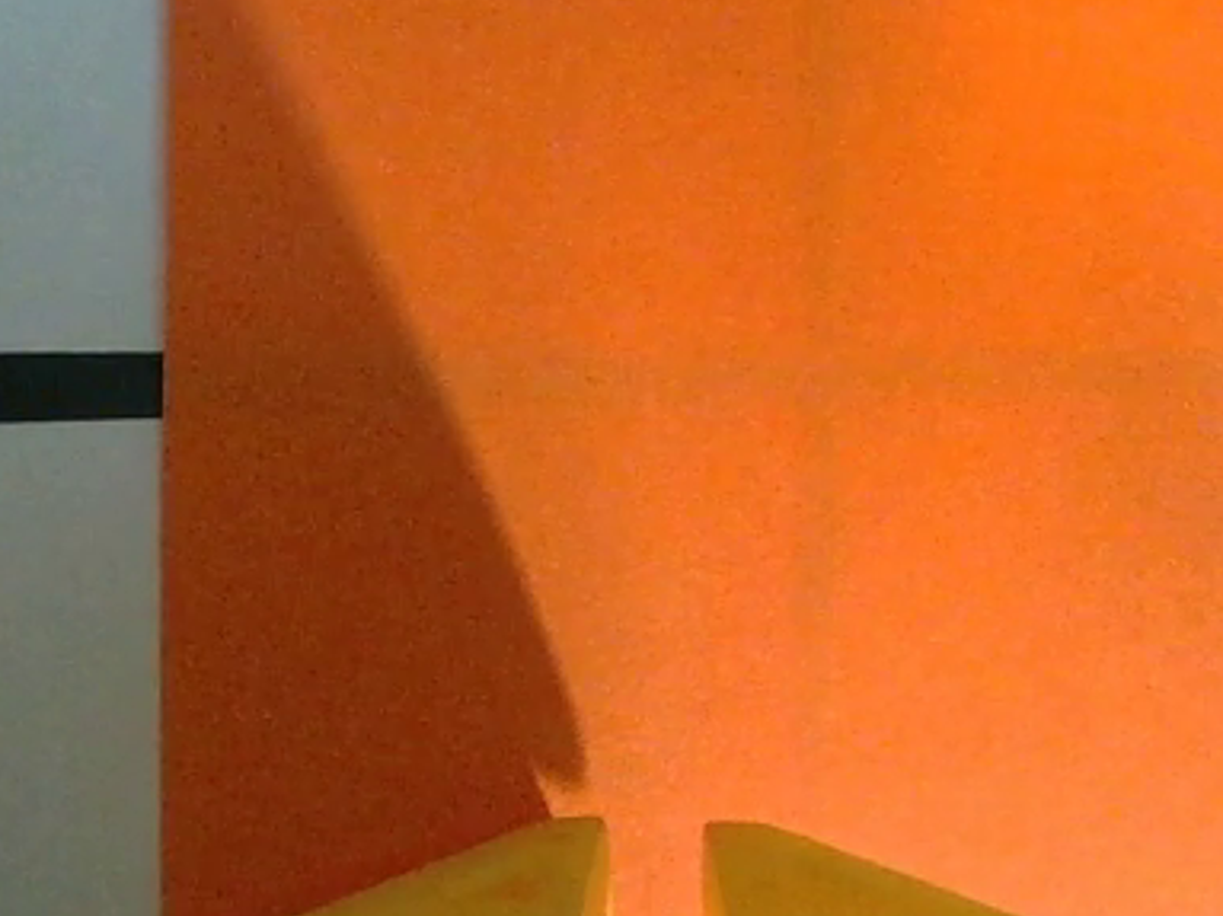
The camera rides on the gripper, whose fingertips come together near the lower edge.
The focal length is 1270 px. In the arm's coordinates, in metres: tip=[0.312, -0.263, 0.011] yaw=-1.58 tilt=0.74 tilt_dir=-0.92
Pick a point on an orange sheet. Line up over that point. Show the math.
Orange sheet: at (895, 288)
Where the gripper would land: (620, 867)
Error right in the image: about 0.026 m
Error up in the image: about 0.045 m
Image right, in the arm's axes = (cos(yaw), sin(yaw)) = (cos(-1.58), sin(-1.58)) = (-0.009, -1.000)
Image up, in the arm's axes = (-sin(yaw), cos(yaw)) = (1.000, -0.009)
Move = error right * image right + error up * image up = 0.026 * (-0.009, -1.000) + 0.045 * (1.000, -0.009) = (0.045, -0.026) m
Target = tip + move = (0.312, -0.263) + (0.045, -0.026) = (0.357, -0.289) m
Length of the move = sqrt(0.045^2 + (-0.026)^2) = 0.052 m
Lined up already (within 0.02 m)? 0.052 >= 0.02, so no
